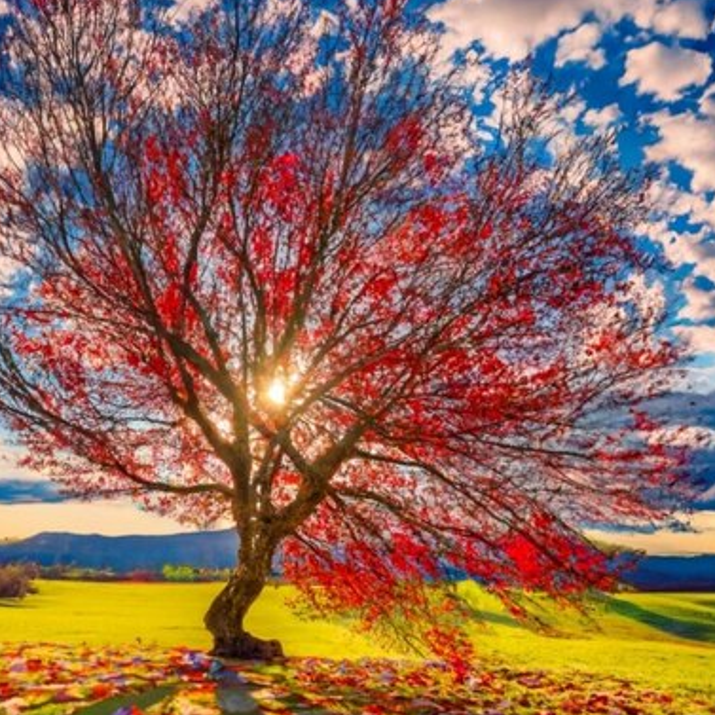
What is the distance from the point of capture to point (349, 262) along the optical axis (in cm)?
835

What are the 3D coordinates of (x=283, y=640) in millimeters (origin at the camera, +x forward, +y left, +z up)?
(18303, 2192, -8252)

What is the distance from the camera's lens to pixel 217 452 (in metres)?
8.37

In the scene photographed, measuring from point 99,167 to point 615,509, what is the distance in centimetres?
740

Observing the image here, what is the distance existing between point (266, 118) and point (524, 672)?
31.1 feet

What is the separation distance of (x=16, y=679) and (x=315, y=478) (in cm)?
401

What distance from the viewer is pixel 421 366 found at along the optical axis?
7.46 metres

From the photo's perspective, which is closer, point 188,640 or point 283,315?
point 283,315

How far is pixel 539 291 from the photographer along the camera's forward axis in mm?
8170

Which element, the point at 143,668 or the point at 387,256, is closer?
the point at 143,668

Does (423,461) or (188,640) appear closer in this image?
(423,461)

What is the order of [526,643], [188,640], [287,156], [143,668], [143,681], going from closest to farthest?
[143,681] → [143,668] → [287,156] → [188,640] → [526,643]

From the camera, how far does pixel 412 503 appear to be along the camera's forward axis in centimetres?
905

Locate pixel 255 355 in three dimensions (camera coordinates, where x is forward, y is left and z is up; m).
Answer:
(8.73, 1.43, 0.03)

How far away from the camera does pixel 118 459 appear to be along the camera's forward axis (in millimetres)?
8264

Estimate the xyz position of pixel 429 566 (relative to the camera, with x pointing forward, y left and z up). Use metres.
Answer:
(8.79, -0.94, -2.83)

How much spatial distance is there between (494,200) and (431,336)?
196cm

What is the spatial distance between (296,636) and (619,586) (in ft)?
46.3

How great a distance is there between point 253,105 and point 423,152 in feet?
7.45

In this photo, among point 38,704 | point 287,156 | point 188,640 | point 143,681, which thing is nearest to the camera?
point 38,704

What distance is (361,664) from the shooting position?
372 inches

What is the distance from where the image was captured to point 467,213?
323 inches

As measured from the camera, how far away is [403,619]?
9.56m
